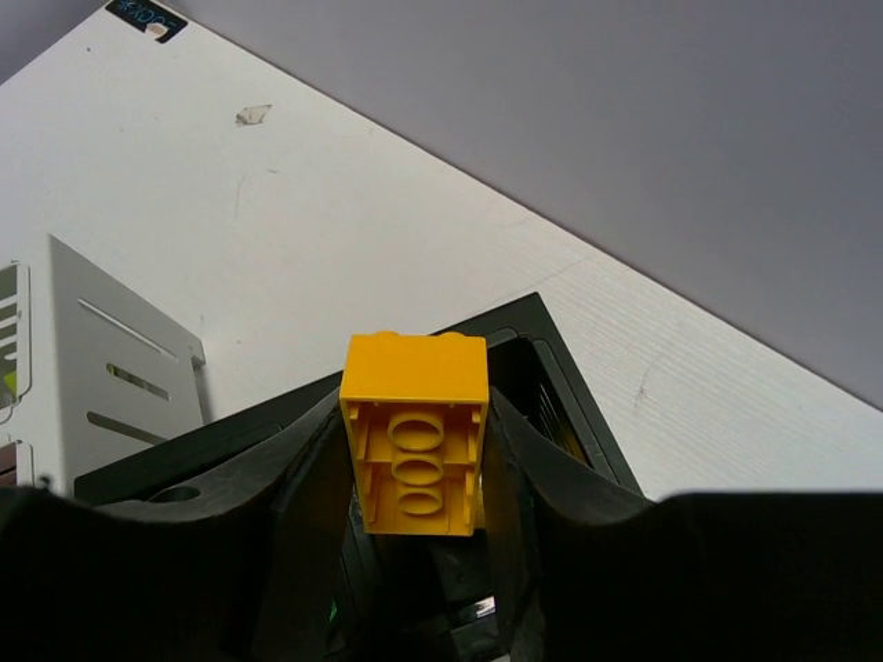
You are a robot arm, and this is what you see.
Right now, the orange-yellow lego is 1.2 in from the gripper tips.
